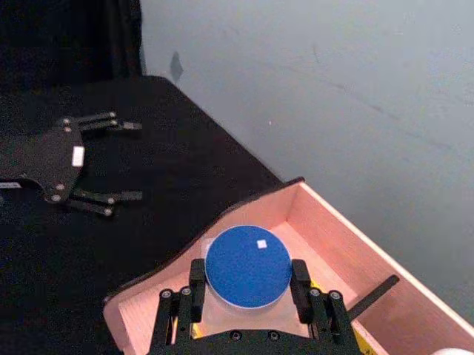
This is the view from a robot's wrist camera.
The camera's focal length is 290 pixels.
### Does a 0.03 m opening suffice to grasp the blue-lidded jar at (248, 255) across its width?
no

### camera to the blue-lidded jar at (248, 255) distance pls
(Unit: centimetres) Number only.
16

